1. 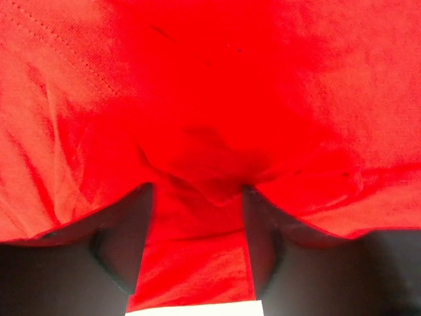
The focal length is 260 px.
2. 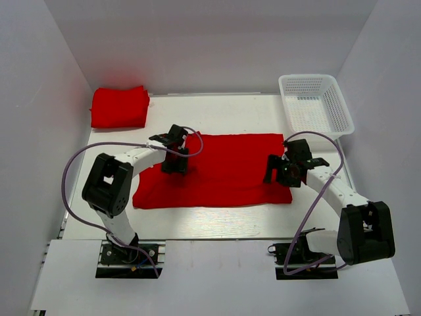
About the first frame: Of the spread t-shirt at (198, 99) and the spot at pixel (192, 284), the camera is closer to the spread t-shirt at (198, 99).
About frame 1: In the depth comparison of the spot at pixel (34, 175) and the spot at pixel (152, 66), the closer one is the spot at pixel (152, 66).
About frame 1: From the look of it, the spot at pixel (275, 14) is 11.2 centimetres from the camera.
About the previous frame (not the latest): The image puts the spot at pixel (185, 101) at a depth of 13.2 centimetres.
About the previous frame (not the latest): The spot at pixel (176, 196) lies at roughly 16.6 centimetres from the camera.
